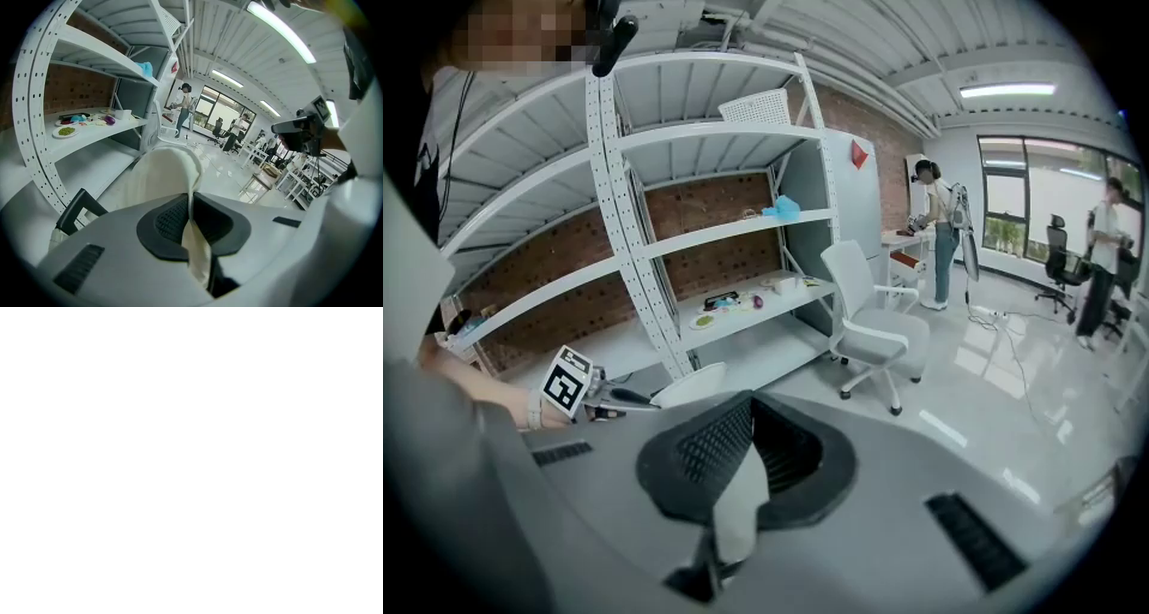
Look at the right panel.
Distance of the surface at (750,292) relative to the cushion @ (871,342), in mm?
Just about 718 mm.
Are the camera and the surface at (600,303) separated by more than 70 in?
nope
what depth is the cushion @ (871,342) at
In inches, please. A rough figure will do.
The depth is 32 in.
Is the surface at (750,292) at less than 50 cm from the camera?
nope
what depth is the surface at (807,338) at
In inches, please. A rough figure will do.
Looks like 51 in.
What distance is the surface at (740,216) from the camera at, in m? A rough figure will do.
1.28 m or so.
